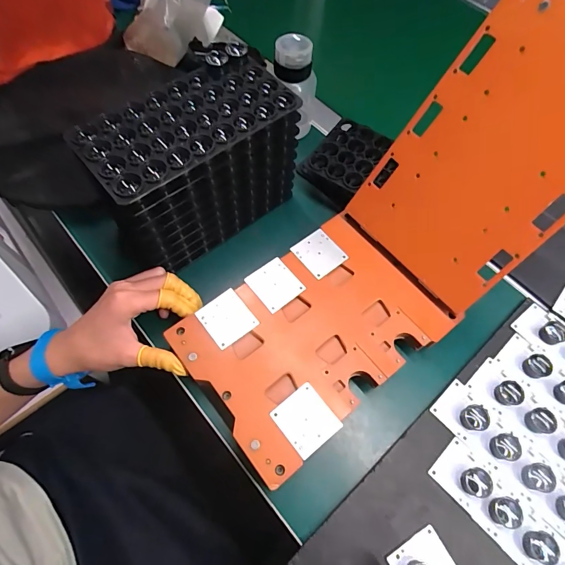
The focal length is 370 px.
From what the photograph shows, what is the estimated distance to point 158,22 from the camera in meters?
0.452

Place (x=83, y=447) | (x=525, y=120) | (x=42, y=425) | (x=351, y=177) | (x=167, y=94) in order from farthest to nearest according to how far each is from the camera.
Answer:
1. (x=42, y=425)
2. (x=83, y=447)
3. (x=351, y=177)
4. (x=167, y=94)
5. (x=525, y=120)

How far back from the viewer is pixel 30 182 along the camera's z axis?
1.447 ft

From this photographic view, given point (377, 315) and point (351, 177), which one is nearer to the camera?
point (377, 315)

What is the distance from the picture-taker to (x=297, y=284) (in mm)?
383

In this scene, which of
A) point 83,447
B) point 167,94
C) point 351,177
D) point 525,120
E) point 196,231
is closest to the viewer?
point 525,120

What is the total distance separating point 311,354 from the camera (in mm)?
355

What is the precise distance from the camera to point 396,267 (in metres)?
0.394

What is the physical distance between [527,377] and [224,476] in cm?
40.9

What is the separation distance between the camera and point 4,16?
391 mm

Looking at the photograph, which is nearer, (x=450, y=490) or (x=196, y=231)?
(x=450, y=490)

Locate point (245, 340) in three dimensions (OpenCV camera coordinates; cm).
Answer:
(-3.5, 5.6, 36.0)

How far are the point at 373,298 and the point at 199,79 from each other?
0.273 meters

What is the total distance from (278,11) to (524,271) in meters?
0.689

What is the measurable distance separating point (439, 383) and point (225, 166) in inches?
11.72

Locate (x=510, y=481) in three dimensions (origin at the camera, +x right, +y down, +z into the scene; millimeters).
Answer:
(204, 178, 334)

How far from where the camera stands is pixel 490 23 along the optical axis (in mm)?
307

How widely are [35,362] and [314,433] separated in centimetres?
27.7

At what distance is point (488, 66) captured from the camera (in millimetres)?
314

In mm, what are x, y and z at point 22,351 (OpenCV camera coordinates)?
(-268, 71, 386)

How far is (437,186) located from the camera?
355 millimetres

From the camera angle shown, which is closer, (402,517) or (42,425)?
(402,517)

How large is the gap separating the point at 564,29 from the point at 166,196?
33.8cm
